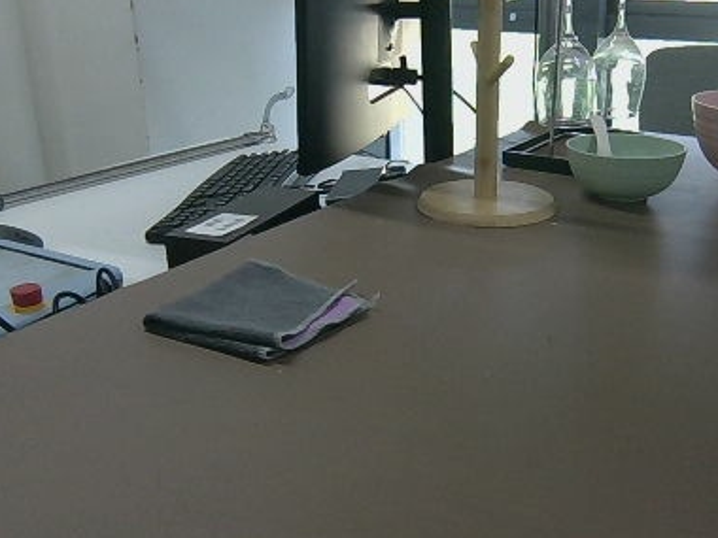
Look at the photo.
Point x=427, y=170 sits 109.3 cm from the camera.
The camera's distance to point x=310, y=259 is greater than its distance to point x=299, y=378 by 22.2 cm.
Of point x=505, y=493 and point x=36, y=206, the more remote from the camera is point x=36, y=206.
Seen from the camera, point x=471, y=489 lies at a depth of 45.1 cm.
